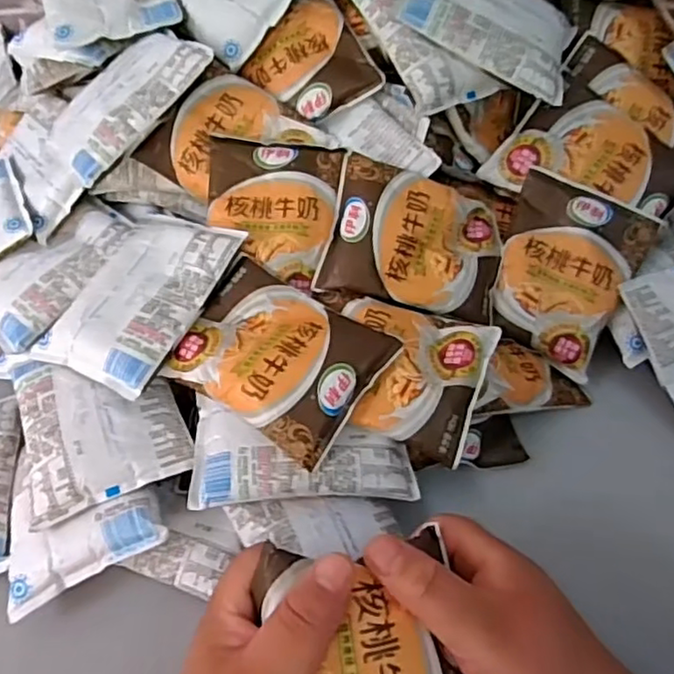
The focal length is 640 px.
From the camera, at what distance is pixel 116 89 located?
0.447 metres

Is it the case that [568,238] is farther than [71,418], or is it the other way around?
[568,238]

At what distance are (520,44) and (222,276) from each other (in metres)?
0.258

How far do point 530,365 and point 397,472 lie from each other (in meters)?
0.128

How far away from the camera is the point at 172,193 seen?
19.01 inches

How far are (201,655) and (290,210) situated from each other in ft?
0.911

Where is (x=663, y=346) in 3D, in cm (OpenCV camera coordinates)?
(22.1, 0.6, 43.2)

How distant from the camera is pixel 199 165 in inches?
17.83

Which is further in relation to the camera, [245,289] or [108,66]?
[108,66]

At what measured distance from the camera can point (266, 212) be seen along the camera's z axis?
0.440 metres

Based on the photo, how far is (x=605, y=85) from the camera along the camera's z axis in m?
0.470

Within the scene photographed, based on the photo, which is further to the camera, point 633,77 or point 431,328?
point 633,77

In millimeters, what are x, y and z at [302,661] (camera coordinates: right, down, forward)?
(-14, 130, 256)

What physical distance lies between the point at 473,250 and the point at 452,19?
0.512 ft

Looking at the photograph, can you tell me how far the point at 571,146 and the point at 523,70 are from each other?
0.063 m

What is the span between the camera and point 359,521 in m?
0.370

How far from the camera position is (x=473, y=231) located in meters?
0.453

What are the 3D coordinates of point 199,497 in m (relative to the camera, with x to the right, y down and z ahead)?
(-0.077, 0.090, 0.357)

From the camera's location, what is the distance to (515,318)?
44.2 cm

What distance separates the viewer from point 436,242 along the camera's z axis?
1.431ft

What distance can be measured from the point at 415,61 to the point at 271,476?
11.52 inches

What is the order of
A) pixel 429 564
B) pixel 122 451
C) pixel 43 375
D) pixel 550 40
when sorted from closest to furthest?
pixel 429 564 < pixel 122 451 < pixel 43 375 < pixel 550 40

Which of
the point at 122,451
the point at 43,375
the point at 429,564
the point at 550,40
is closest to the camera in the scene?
the point at 429,564
